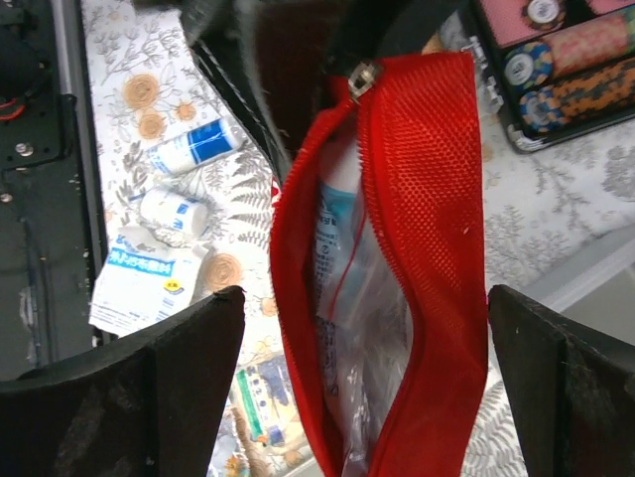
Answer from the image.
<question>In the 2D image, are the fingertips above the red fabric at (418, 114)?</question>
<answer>no</answer>
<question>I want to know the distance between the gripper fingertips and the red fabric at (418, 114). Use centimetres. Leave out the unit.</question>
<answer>7.1</answer>
